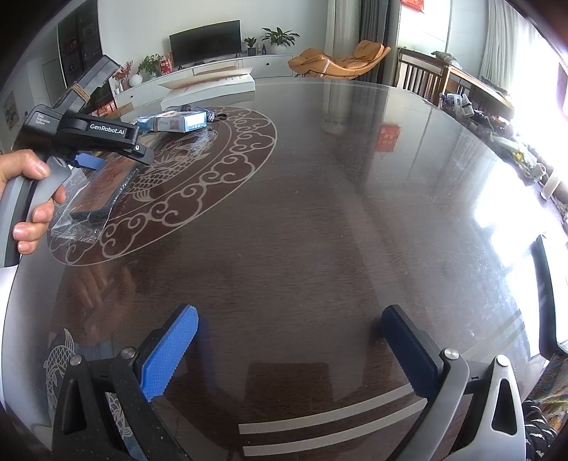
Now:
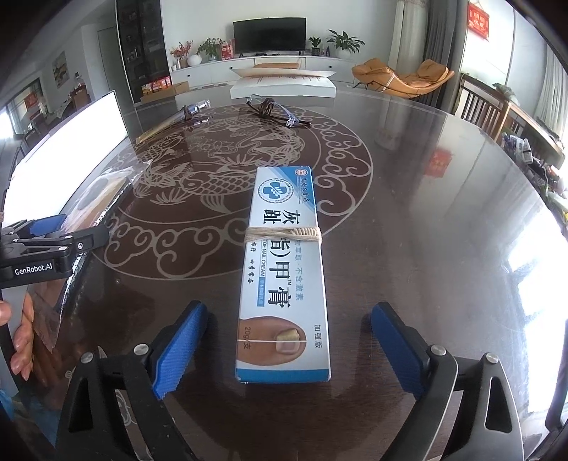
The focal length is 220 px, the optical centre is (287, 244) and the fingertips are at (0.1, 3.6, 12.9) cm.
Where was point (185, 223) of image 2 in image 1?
[121, 216]
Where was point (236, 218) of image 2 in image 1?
[158, 202]
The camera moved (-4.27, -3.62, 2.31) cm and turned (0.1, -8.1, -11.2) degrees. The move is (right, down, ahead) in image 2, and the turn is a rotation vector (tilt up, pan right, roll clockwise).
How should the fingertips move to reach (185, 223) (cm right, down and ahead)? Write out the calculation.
Same point in image 1: (121, 216)
Lens distortion: too large to triangulate
Depth by eye ~ 15.4 cm
Right of the camera ~ -7.8 cm
Down from the camera ~ -1.6 cm
Offset = (right, down, depth) - fingertips = (-7.8, -1.6, 15.4) - (0.1, 3.6, 12.9) = (-7.9, -5.2, 2.5) cm
Between the fingers? no
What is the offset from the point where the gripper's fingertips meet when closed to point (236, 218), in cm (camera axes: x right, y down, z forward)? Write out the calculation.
Same point in image 1: (158, 202)
Lens distortion: too large to triangulate
Depth by eye ~ 15.6 cm
Right of the camera = (x - centre x) * depth / focal length = (236 - 287) * 15.6 / 220 = -3.6 cm
Down from the camera = (y - centre y) * depth / focal length = (218 - 244) * 15.6 / 220 = -1.8 cm
Offset = (right, down, depth) - fingertips = (-3.6, -1.8, 15.6) - (0.1, 3.6, 12.9) = (-3.7, -5.4, 2.7) cm
Between the fingers? no
